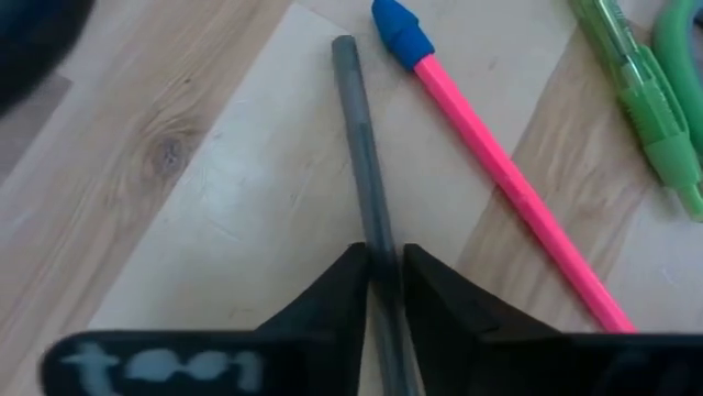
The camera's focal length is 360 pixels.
**Question:** how far is it the blue cap located at 409,40 to the thin grey pencil located at 363,165
Use centimeters.
**Answer:** 3.3 centimeters.

**Question:** What's the camera's distance to the blue cap located at 409,40? Use centimeters.
**Answer:** 8.9 centimeters.

**Question:** Depth estimate for pixel 104,195, please. Use centimeters.
**Answer:** 9.2 centimeters.

**Question:** The green pen located at 643,92 closer than pixel 186,339? Yes or no?
**Answer:** No.

**Question:** please estimate depth for pixel 584,285
Use centimeters.
**Answer:** 9.1 centimeters.

**Question:** I want to know how far pixel 369,145 is from the camera. Use centimeters.
**Answer:** 8.8 centimeters.

**Question:** Tell me the distance from the viewpoint to the thin grey pencil located at 363,165. Use centimeters.
**Answer:** 8.8 centimeters.

**Question:** How far back from the lens is pixel 181,175? Use centimeters.
**Answer:** 9.3 centimeters.

